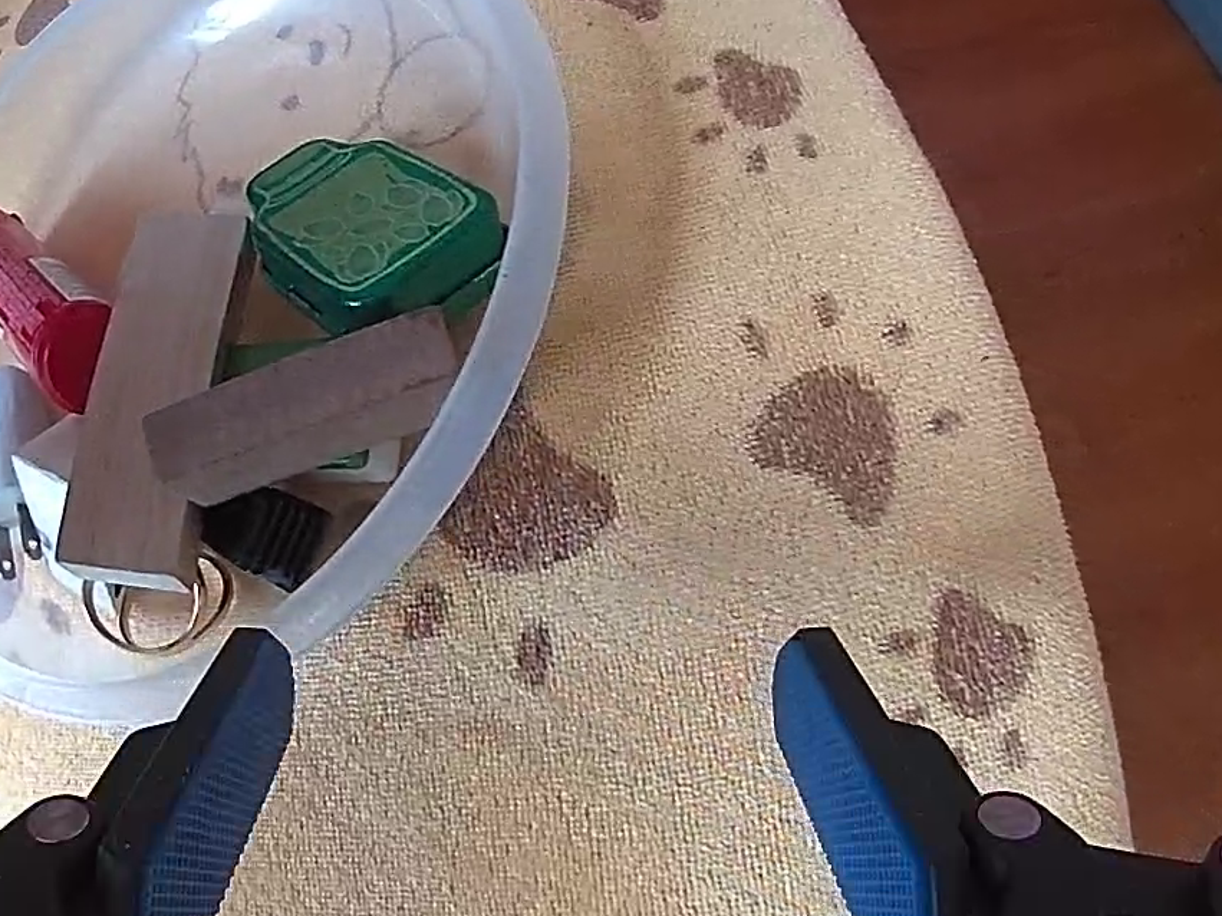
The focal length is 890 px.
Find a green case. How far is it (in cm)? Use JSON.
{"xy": [361, 231], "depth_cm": 17.9}
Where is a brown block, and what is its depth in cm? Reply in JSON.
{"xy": [369, 386], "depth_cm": 15.6}
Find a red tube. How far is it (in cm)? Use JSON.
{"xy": [2, 270], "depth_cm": 20.3}
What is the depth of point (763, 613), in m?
0.165
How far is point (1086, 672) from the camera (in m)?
0.143
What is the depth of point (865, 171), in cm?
18.5
